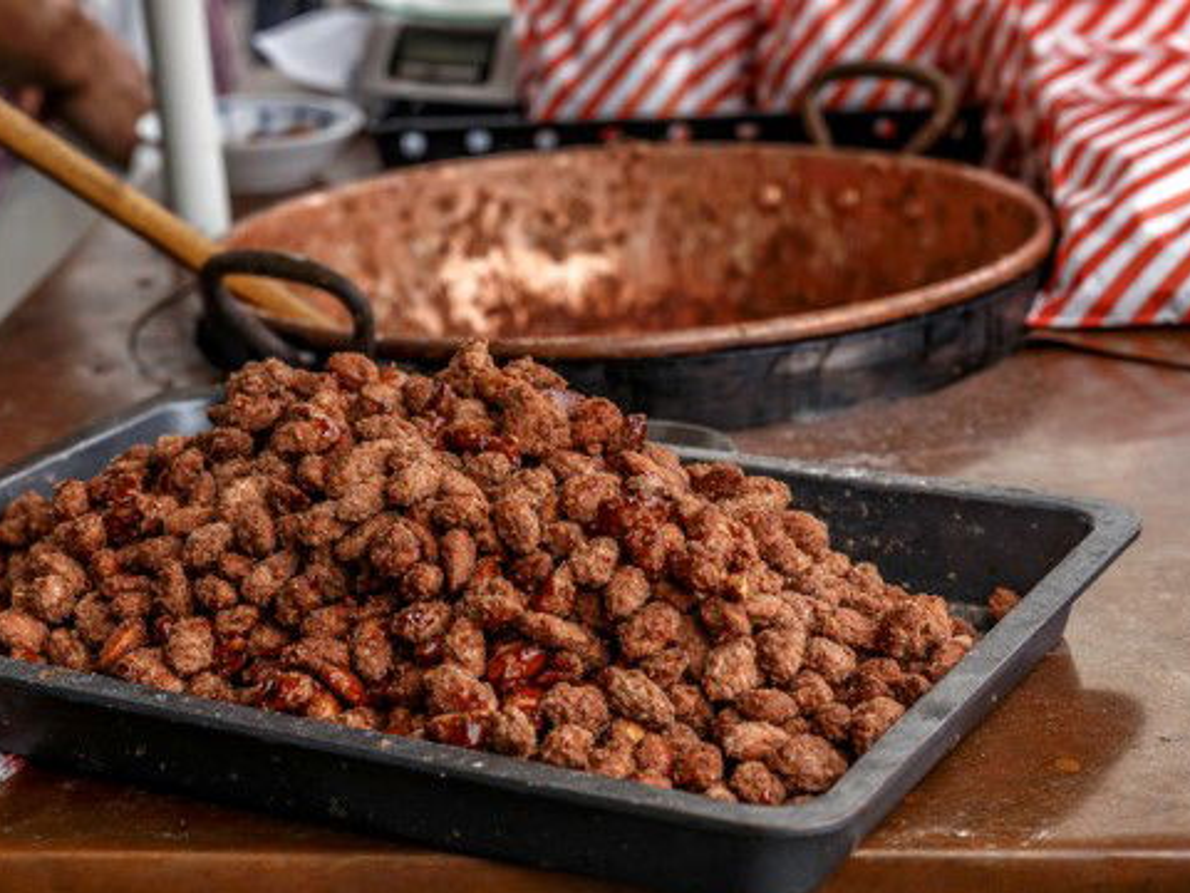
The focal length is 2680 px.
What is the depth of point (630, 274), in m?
1.670
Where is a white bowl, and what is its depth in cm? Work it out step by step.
Location: (276, 140)
Endpoints: (145, 142), (363, 125)
Apparent size = √((363 − 145)² + (142 − 125)²) = 219 px
Actual size ≈ 14.9 cm
Distance from the camera = focal length × actual size ÷ apparent size = 2680 × 14.9 ÷ 219 = 182.3 cm
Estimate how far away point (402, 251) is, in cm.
162.8
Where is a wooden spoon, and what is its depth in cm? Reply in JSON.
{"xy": [92, 179], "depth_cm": 137.8}
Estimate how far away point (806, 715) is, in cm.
103.7
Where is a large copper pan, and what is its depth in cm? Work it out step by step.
Location: (660, 249)
Endpoints: (229, 241), (1047, 234)
Apparent size = √((1047 − 229)² + (241 − 234)²) = 818 px
Actual size ≈ 50.1 cm
Distance from the camera = focal length × actual size ÷ apparent size = 2680 × 50.1 ÷ 818 = 164.1 cm
